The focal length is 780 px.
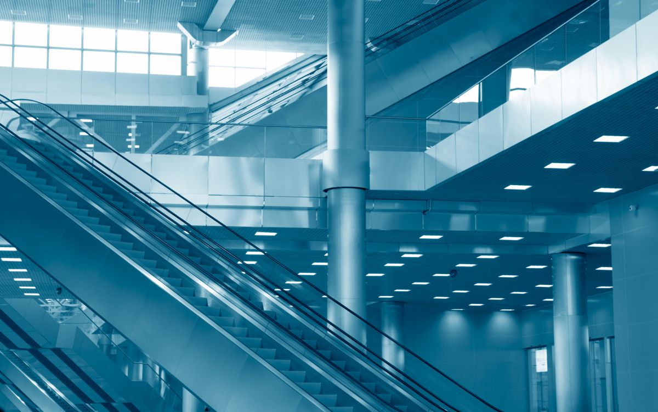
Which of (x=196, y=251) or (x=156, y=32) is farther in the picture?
(x=156, y=32)

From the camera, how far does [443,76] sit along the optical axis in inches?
1023

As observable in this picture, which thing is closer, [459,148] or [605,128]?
[605,128]

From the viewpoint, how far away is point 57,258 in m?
13.5

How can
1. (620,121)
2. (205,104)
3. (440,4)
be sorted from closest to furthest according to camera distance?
(620,121), (440,4), (205,104)

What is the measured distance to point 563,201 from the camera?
19922mm

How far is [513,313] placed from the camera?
40312mm

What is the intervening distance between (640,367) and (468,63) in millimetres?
11974

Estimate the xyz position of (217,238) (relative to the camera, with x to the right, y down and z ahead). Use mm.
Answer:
(-2833, 814, 19875)

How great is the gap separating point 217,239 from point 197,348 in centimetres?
811

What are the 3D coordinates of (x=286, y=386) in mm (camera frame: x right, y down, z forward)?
(-599, 2540, 11039)

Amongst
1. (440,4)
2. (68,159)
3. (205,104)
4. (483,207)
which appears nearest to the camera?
(68,159)

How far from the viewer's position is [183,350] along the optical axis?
1217 cm

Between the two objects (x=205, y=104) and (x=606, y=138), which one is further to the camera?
(x=205, y=104)

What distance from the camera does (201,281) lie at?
13.1m

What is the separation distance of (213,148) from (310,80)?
9.81 meters

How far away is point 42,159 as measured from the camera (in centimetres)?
1581

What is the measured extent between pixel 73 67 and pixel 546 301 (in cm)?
2356

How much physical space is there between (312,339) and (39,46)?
25.4m

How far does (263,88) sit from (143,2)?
6.06m

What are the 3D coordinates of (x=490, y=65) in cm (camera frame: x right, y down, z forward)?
(500, -434, 2427)

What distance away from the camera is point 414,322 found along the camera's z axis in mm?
39531

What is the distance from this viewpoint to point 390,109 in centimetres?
2611
